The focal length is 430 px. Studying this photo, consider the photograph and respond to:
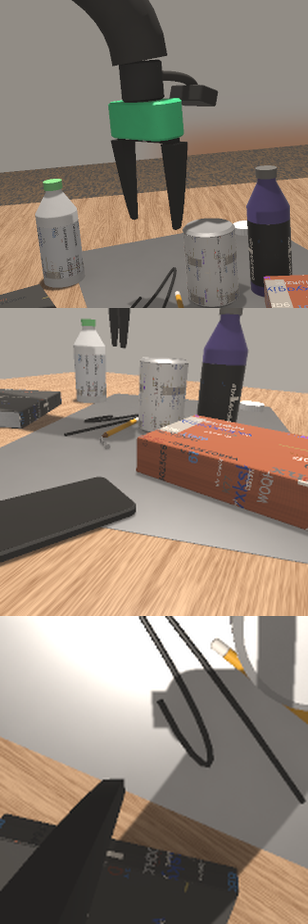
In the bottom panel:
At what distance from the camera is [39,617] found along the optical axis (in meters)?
0.28

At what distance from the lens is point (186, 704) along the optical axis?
0.29 m

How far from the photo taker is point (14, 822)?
0.35 meters

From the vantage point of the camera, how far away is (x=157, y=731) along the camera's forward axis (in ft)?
1.00

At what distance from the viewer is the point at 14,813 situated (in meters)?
0.36

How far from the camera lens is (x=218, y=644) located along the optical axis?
0.26m

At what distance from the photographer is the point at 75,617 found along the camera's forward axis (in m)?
0.27
